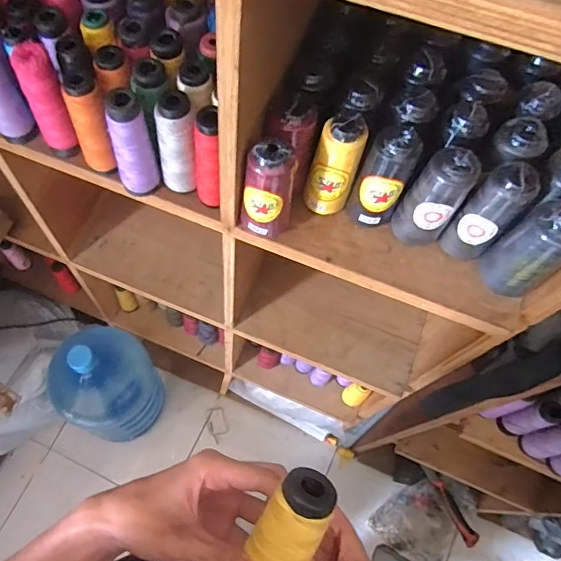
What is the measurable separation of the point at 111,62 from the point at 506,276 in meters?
0.449

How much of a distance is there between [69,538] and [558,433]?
0.705 metres

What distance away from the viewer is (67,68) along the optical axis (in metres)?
0.450

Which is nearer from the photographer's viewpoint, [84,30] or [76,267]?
[84,30]

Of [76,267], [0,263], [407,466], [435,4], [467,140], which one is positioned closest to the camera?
[435,4]

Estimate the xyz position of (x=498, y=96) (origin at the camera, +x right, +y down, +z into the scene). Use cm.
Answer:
(20.5, -17.2, 48.4)

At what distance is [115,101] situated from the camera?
422 mm

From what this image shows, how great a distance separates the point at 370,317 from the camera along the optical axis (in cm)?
82.8

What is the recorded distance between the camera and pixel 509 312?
504 mm

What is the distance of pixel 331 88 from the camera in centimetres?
47.7

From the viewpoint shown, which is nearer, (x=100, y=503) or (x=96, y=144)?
(x=100, y=503)

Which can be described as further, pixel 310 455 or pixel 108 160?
pixel 310 455

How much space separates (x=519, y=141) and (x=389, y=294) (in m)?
0.180

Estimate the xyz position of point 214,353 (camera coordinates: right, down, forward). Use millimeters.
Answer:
(-171, 188, 1084)

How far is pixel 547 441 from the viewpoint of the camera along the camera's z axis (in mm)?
720

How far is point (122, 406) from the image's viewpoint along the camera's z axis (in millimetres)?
1039

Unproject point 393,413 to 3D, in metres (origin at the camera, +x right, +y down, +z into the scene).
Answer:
(0.276, 0.340, 1.119)

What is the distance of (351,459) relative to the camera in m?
1.326

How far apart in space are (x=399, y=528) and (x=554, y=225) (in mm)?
1124

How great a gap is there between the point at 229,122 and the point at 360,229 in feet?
0.679

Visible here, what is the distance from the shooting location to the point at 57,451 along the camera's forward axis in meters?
1.229

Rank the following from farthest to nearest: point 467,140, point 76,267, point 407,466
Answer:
point 407,466 > point 76,267 > point 467,140

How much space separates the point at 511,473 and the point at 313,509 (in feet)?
3.183
